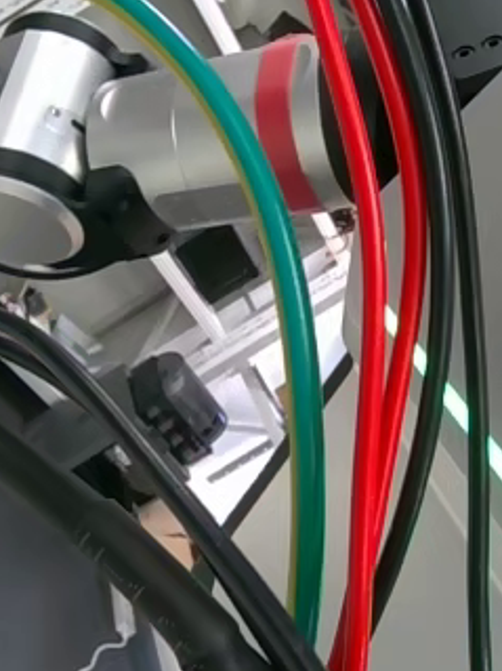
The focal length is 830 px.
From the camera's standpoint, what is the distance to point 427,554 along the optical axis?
20.2 cm

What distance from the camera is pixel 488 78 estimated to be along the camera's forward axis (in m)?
0.278

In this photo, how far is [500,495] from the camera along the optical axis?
0.579ft

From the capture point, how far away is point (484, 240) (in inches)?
8.78

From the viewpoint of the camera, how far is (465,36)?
0.293 metres
